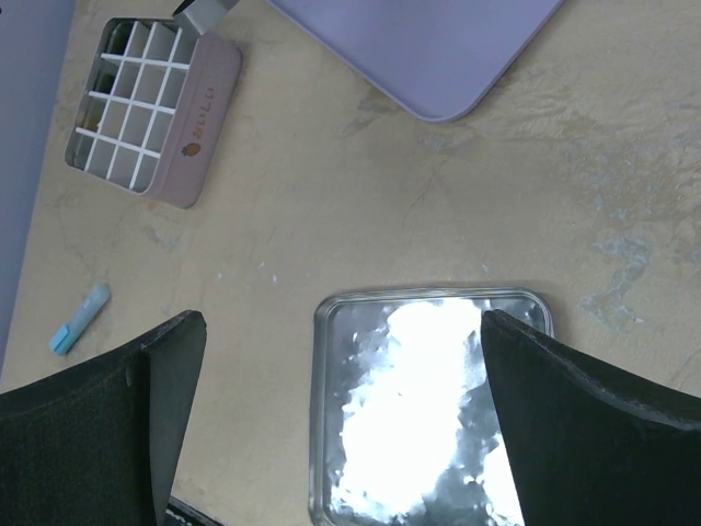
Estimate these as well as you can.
Comparing the pink gridded box at column 153, row 110 with pixel column 581, row 483, the nearer to the camera is pixel column 581, row 483.
The distance from the pink gridded box at column 153, row 110 to pixel column 624, row 366 is 47.2 cm.
The distance from the camera to pixel column 99, row 246 is 59.4 cm.
The distance from the camera to pixel column 459, row 445 comes out to 32.6 cm.
Of pixel column 620, row 161 and pixel column 313, row 503, the one with the larger depth is pixel column 313, row 503.
In camera coordinates, pixel column 472, row 482 has a depth of 31.8 cm.
The distance from the camera to pixel column 624, row 366 is 28.7 cm.
